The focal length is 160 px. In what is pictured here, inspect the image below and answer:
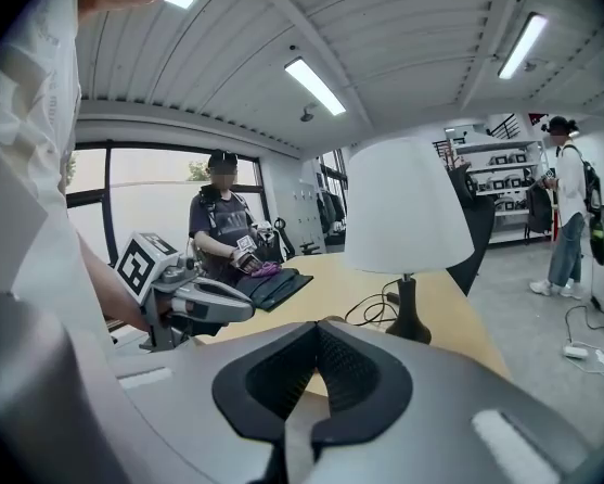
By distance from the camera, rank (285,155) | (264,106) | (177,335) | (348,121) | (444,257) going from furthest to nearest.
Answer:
(285,155) > (348,121) > (264,106) > (177,335) > (444,257)

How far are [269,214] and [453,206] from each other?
3.51m

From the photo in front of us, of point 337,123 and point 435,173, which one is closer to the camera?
point 435,173

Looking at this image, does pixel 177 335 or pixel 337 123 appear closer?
pixel 177 335

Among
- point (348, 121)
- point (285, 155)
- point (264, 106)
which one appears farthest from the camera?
point (285, 155)

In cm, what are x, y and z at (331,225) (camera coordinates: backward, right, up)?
(-424.5, 76.9, 44.6)

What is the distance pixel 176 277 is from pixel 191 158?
115.82 inches

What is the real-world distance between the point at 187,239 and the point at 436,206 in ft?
8.79

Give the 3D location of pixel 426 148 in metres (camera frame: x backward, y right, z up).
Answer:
(-0.165, 0.164, 0.127)

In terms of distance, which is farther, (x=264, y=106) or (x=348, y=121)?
(x=348, y=121)

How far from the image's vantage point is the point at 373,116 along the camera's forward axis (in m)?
2.65

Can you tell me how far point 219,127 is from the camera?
2174mm

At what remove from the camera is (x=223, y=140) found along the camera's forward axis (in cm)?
240.4

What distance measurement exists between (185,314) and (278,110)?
10.084 feet

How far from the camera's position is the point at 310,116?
2016 millimetres

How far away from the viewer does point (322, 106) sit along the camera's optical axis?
232.0 cm

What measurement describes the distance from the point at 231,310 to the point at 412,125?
162.14 inches

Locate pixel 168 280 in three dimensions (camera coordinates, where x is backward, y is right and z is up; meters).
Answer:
(-0.172, -0.165, -0.047)

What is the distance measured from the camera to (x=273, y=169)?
3.33 meters

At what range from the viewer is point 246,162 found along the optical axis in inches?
125.43

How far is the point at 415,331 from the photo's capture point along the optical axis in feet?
0.83

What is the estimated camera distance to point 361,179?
21.1 centimetres

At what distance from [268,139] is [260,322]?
3.57m
